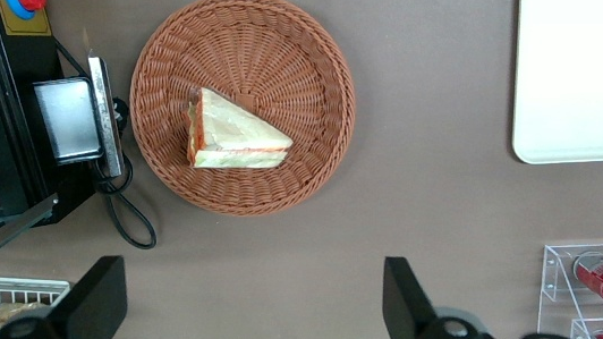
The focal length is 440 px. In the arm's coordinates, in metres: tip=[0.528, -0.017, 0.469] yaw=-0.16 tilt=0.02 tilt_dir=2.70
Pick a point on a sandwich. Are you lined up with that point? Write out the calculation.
Sandwich: at (234, 134)
Where the gripper would land: (285, 108)
Offset right in the picture ≈ -0.061 m
Offset up in the picture ≈ -0.021 m
Picture right, in the arm's axes = (cos(yaw), sin(yaw)) = (cos(-0.16), sin(-0.16)) = (0.987, -0.159)
Picture up, in the arm's axes = (-sin(yaw), cos(yaw)) = (0.159, 0.987)
Move = offset right × picture right + offset up × picture up = -0.061 × (0.987, -0.159) + (-0.021) × (0.159, 0.987) = (-0.064, -0.011) m
Target = tip + move = (0.528, -0.017) + (-0.064, -0.011) = (0.464, -0.028) m
Length of the move = √((-0.064)² + (-0.011)²) = 0.065 m
Lined up (within 0.02 m)? 0.065 ≥ 0.02, so no
